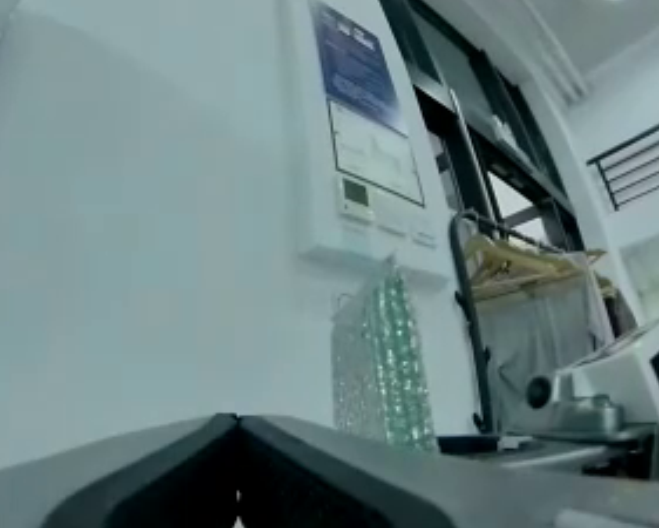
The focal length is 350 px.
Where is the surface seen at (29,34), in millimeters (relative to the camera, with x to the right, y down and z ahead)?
(-471, -388, 378)

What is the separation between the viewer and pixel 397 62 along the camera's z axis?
116.8 centimetres

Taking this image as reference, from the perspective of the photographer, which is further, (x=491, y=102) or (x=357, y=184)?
(x=491, y=102)

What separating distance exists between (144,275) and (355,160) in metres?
0.518

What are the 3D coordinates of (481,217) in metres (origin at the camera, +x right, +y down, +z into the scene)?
(0.468, -0.138, 1.086)

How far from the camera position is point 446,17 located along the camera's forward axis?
357.0 centimetres

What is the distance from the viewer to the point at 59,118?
0.390 metres

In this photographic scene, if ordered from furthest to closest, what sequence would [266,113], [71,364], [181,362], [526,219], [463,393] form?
[526,219], [463,393], [266,113], [181,362], [71,364]

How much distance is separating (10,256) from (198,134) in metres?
0.362

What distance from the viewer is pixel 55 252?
13.74 inches

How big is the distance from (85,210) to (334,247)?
41.4 centimetres

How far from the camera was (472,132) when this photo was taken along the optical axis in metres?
2.284

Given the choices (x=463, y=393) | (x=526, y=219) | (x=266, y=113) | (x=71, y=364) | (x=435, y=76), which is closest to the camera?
(x=71, y=364)

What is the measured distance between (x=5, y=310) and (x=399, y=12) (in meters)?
3.313

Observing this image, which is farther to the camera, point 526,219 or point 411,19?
point 526,219

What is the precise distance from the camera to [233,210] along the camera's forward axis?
0.559 m

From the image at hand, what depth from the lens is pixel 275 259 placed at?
0.589 m

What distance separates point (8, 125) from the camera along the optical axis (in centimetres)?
33.4

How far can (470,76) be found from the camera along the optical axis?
3.868 metres

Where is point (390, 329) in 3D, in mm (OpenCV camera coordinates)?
(25, 27, 147)

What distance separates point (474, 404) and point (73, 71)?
106.2cm

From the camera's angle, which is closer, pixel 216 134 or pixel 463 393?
pixel 216 134

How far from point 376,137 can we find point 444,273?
0.365 m
